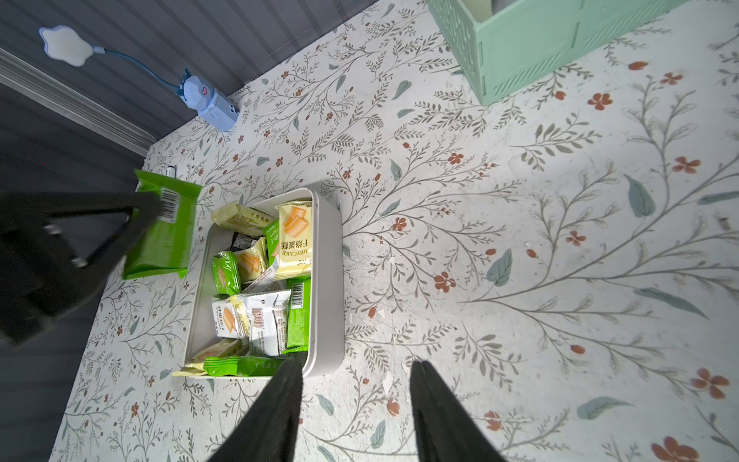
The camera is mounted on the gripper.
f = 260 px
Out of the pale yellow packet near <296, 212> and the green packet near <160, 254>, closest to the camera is the green packet.
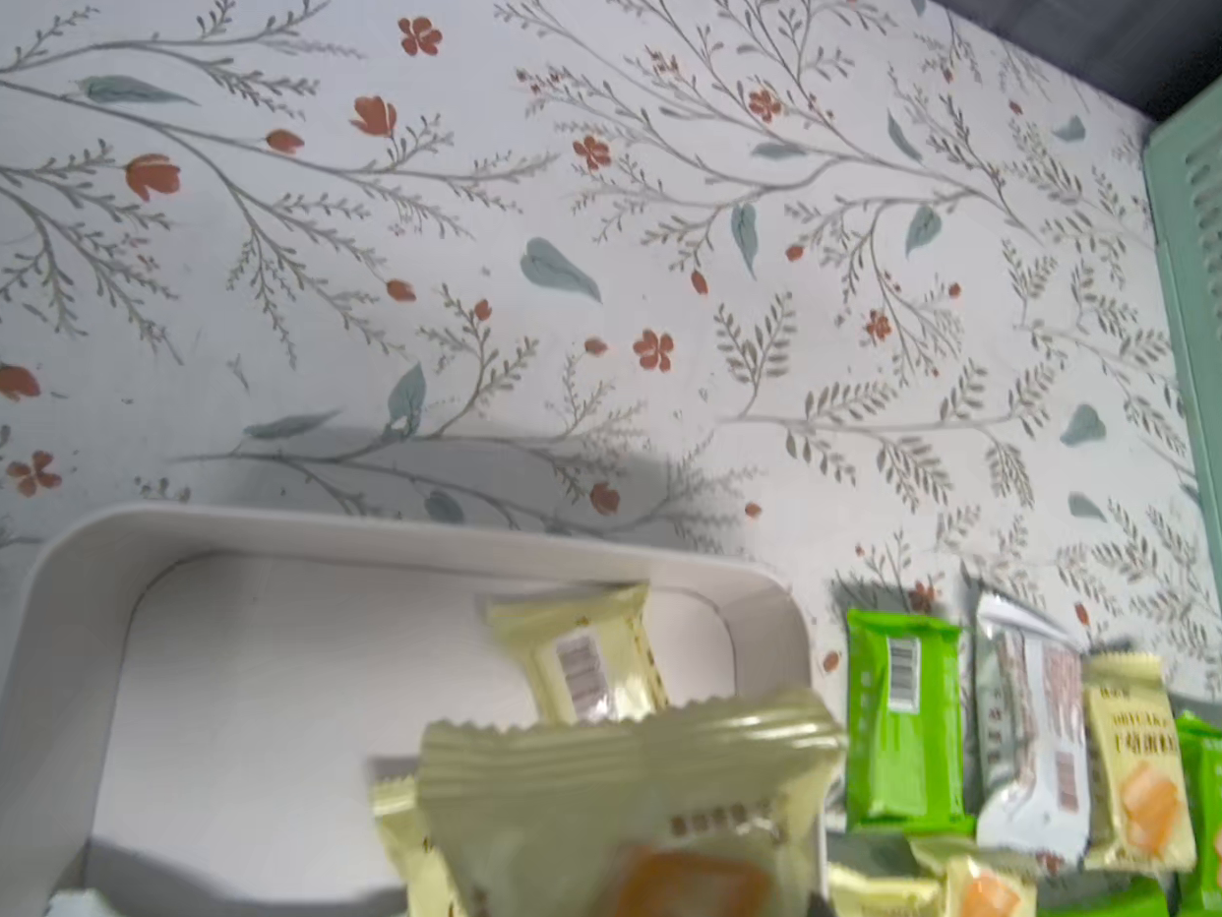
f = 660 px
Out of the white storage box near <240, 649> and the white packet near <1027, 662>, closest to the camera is the white storage box.
